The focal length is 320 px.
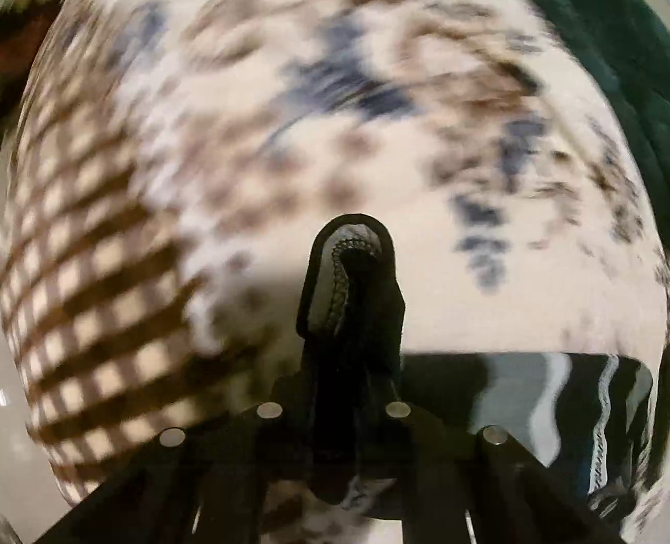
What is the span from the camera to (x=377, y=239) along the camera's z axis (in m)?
0.096

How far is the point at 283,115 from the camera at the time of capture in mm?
156

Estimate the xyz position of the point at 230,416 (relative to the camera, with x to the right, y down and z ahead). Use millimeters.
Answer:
(-46, 66, 126)

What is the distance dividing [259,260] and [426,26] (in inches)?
9.91

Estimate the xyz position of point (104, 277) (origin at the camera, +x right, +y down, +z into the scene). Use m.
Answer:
(-0.108, 0.003, 0.119)

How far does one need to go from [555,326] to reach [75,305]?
0.981ft

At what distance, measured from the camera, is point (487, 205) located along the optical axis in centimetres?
18.5

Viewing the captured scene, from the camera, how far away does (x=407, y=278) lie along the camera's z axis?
6.23 inches

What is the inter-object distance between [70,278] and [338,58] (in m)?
0.205

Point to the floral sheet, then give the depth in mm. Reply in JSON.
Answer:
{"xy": [275, 97], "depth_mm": 157}

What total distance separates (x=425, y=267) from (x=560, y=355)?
135 mm

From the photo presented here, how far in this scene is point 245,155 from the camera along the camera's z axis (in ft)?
0.477

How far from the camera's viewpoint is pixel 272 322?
0.452 feet

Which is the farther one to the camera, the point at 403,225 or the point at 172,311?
the point at 403,225

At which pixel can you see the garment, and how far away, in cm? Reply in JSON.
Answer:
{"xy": [578, 410], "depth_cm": 17.7}

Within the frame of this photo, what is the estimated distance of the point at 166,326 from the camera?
125 millimetres

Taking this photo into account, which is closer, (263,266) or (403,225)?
(263,266)

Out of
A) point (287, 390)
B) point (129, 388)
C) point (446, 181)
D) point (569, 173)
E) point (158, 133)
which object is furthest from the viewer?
point (569, 173)

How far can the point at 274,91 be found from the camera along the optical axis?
15.8 cm

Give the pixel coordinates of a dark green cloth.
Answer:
[645, 87]
